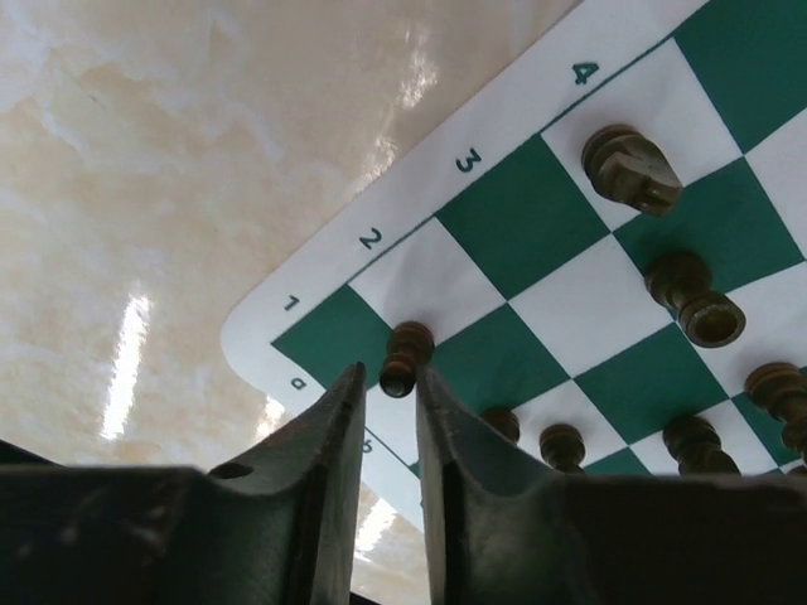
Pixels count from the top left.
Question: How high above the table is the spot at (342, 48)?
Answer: 0.0 centimeters.

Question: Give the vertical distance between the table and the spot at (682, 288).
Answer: 1.8 centimeters.

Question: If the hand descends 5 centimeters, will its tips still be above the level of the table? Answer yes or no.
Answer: No.

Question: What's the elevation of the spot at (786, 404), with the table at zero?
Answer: 1.6 centimeters.

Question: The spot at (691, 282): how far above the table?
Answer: 1.7 centimeters.

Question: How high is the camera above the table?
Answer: 14.6 centimeters.

